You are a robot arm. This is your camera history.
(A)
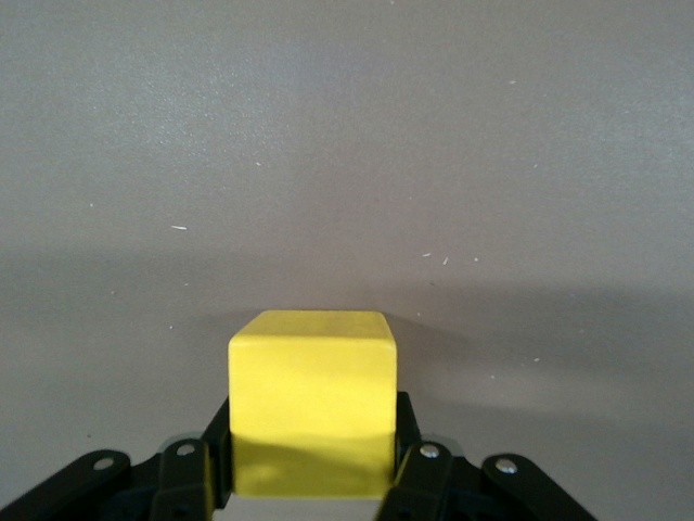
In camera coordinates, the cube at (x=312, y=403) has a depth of 12.3 cm.
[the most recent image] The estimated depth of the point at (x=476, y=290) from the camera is 16.6 cm.
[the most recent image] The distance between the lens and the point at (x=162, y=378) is 18.3 cm.
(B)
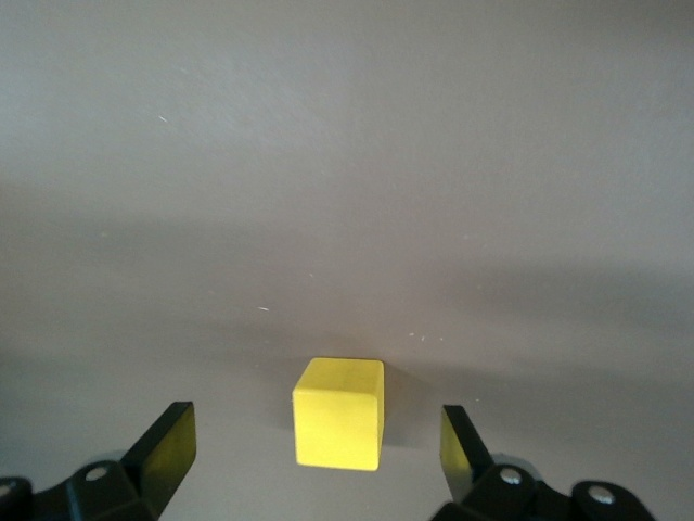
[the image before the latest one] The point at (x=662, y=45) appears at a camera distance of 15.0 cm.
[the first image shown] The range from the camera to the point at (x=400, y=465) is 12.4 cm.
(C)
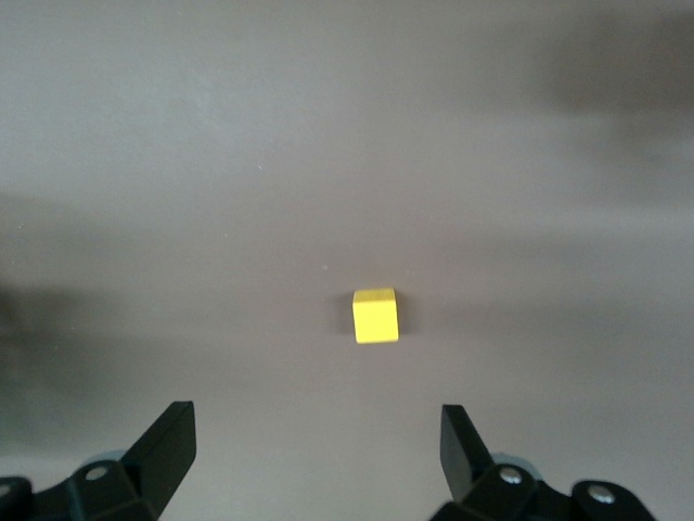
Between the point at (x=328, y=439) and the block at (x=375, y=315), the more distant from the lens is the point at (x=328, y=439).
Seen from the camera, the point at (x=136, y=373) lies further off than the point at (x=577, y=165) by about 11.7 cm.
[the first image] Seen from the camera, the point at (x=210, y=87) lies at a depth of 16.6 cm.
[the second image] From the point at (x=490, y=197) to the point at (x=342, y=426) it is 16.0 cm.
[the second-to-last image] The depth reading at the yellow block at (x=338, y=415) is 23.9 cm.
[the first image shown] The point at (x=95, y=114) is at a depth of 17.1 cm.
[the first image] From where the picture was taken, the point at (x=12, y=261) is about 18.3 cm away.
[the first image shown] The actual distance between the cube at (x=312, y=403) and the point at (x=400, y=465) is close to 3.2 cm.
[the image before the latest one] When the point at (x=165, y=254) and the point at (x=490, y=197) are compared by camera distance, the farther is the point at (x=165, y=254).
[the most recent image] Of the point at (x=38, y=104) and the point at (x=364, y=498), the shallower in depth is the point at (x=38, y=104).
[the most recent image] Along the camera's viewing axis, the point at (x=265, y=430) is 58.8 cm out.
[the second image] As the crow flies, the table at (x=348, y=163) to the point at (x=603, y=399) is 21.6 cm.
